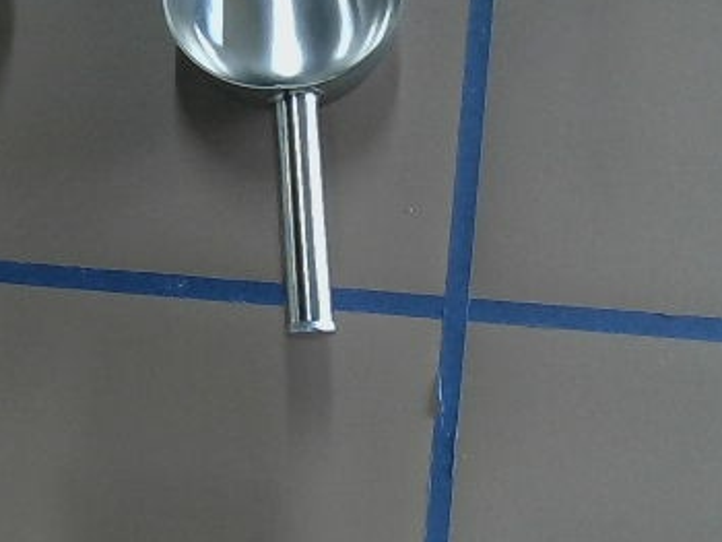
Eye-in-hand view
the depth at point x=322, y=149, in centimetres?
The depth is 41.6 centimetres.
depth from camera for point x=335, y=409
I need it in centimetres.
Around 40.4 centimetres.
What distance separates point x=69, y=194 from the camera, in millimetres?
It's roughly 414 millimetres from the lens.
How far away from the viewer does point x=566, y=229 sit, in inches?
Depth: 16.2 inches.
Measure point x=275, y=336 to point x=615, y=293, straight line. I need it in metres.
Roughly 0.145 metres in a straight line.
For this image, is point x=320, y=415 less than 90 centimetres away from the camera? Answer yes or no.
Yes.
